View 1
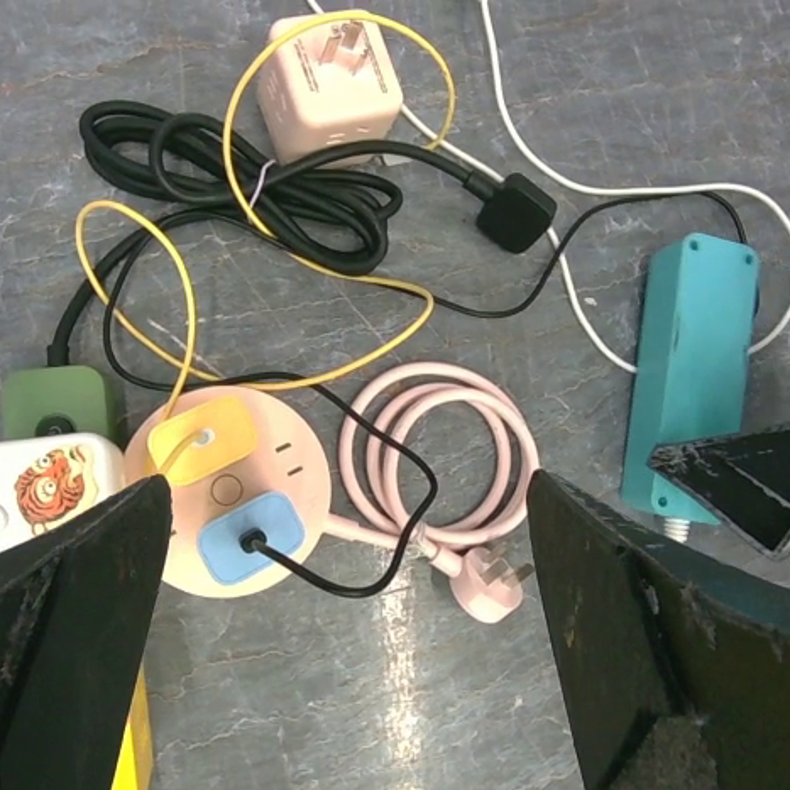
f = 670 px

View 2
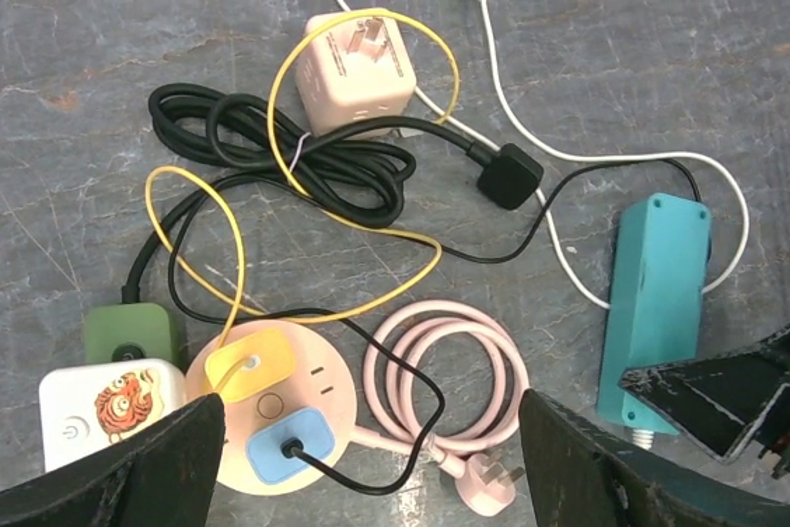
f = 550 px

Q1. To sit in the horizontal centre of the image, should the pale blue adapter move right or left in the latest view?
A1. left

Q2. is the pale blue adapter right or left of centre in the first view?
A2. right

